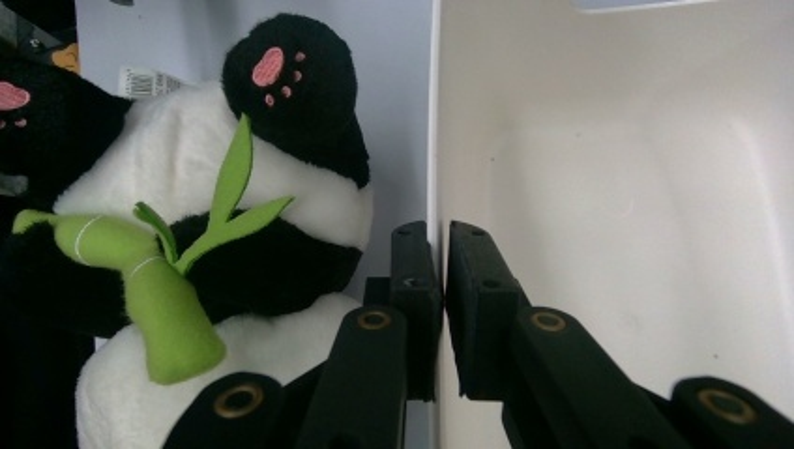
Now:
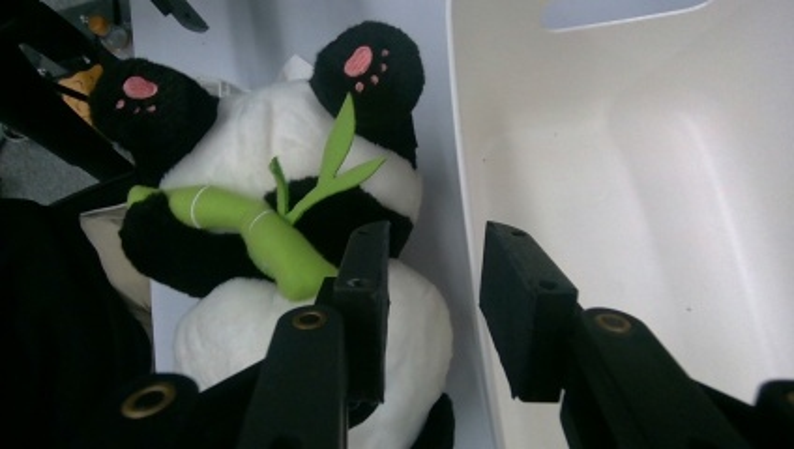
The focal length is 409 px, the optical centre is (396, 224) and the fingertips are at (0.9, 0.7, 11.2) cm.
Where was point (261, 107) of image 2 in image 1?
[166, 119]
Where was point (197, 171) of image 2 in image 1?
[94, 194]
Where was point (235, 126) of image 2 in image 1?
[135, 141]
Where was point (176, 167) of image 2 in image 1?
[72, 188]
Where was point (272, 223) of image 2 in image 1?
[152, 277]
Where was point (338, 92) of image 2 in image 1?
[244, 106]
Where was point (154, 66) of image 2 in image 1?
[33, 66]
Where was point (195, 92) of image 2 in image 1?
[87, 99]
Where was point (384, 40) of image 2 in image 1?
[300, 40]
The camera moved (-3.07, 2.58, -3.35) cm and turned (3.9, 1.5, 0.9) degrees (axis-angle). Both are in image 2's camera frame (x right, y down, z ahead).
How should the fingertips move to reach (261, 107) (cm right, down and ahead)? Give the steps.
Same point in image 1: (166, 119)
Lens distortion: small
Corrected for the turn = (166, 119) rotated by (-3.9, -1.5, -0.9) degrees = (154, 151)
Disparity in x = 154 − 261 = -107 px
Pixels from centre = 154 − 396 = -242 px
Depth = (focal length × move right − pixels from centre × move ahead) / disparity = (409 × (-3.07) − (-242) × (-3.35)) / (-107) = (-1255.63 − 810.7) / (-107) = -2066.33 / (-107) = 19.3 cm
Right of the camera = (x − centre x) × depth / focal length = (261 − 396) × 19.3 / 409 = -6.4 cm
Down from the camera = (y − centre y) × depth / focal length = (107 − 224) × 19.3 / 409 = -5.5 cm
Offset = (right, down, depth) − fingertips = (-6.4, -5.5, 19.3) − (0.9, 0.7, 11.2) = (-7.3, -6.2, 8.1) cm
Between the fingers? no
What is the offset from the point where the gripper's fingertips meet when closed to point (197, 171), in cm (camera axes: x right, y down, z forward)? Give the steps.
Same point in image 1: (94, 194)
Lens distortion: small
Corrected for the turn = (94, 194) rotated by (-3.9, -1.5, -0.9) degrees = (78, 226)
Disparity in x = 78 − 197 = -119 px
Pixels from centre = 78 − 396 = -318 px
Depth = (focal length × move right − pixels from centre × move ahead) / disparity = (409 × (-3.07) − (-318) × (-3.35)) / (-119) = (-1255.63 − 1065.3) / (-119) = -2320.93 / (-119) = 19.5 cm
Right of the camera = (x − centre x) × depth / focal length = (197 − 396) × 19.5 / 409 = -9.5 cm
Down from the camera = (y − centre y) × depth / focal length = (171 − 224) × 19.5 / 409 = -2.5 cm
Offset = (right, down, depth) − fingertips = (-9.5, -2.5, 19.5) − (0.9, 0.7, 11.2) = (-10.4, -3.2, 8.3) cm
Between the fingers? no
